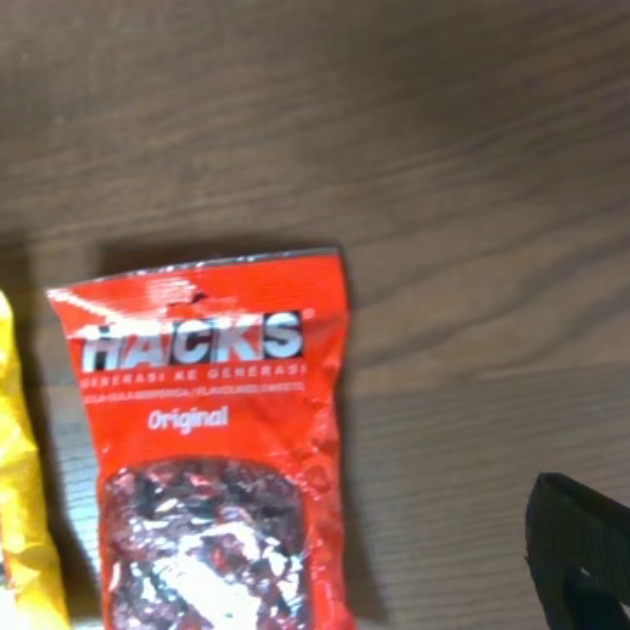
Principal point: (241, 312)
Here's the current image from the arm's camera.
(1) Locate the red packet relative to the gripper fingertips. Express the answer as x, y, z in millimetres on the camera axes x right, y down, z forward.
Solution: (-14, -24, 123)
